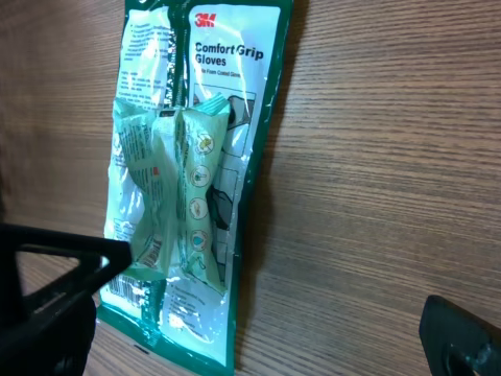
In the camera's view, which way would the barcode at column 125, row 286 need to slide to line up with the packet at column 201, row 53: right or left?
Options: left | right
right
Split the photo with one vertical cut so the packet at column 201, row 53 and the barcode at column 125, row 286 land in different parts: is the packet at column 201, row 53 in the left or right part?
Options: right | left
right
